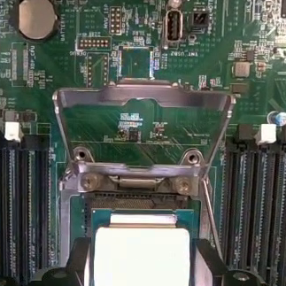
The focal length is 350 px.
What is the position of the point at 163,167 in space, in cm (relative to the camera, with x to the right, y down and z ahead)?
(1.0, 1.2, 17.0)

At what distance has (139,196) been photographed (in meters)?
0.170

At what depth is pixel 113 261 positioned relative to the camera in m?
0.139

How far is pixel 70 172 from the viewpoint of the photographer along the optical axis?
0.553 feet

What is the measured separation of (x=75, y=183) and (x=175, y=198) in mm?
50

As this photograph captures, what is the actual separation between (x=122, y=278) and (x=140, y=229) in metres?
0.021

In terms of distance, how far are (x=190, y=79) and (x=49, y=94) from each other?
0.069 meters

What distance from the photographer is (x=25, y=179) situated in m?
0.170

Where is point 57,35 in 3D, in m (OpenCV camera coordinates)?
(-0.042, -0.052, 0.168)

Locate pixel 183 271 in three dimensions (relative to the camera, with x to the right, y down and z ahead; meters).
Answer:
(0.016, 0.052, 0.141)

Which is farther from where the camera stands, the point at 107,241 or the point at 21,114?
the point at 21,114

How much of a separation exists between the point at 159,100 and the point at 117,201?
0.226ft

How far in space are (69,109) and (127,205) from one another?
0.181 ft

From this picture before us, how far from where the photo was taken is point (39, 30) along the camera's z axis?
0.531 ft

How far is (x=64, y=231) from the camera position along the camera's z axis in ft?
0.570

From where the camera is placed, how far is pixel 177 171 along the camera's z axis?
168mm

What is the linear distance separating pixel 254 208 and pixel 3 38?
0.149 meters

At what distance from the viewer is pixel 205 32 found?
170 millimetres

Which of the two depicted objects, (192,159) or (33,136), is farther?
(192,159)

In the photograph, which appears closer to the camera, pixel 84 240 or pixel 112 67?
pixel 84 240

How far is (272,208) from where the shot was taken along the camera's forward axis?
17.6 cm
